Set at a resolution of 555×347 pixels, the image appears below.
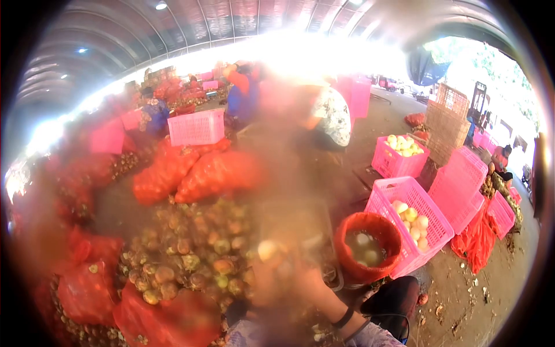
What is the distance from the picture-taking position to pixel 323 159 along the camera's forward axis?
1526mm

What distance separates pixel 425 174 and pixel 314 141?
1251mm

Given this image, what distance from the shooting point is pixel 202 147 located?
1605 millimetres

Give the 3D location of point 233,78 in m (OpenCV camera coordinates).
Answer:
(-0.397, -0.951, 1.488)

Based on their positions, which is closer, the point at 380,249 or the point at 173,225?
the point at 380,249

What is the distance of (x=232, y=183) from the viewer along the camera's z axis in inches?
52.08

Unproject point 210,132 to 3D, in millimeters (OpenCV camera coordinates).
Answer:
(-581, -402, 1500)

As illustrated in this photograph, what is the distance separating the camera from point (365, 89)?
176.8 centimetres

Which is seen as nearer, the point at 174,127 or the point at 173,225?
the point at 173,225

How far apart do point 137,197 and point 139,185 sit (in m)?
0.118

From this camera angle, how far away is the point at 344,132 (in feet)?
4.242

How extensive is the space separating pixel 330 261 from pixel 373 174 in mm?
1185

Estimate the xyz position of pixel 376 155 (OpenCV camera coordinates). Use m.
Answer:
(0.886, -0.186, 1.354)

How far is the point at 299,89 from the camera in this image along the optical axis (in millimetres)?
1207

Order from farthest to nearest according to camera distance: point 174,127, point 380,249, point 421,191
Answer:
point 174,127
point 421,191
point 380,249

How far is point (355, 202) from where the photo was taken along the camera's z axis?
1.329 metres

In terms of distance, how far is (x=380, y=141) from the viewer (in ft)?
4.197

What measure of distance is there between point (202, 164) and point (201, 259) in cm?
72.3

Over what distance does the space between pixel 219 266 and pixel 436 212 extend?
1186 millimetres

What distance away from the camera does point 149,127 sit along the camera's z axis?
1.869 m

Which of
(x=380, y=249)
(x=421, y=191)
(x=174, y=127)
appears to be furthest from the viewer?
(x=174, y=127)

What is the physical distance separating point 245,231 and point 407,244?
2.771 feet
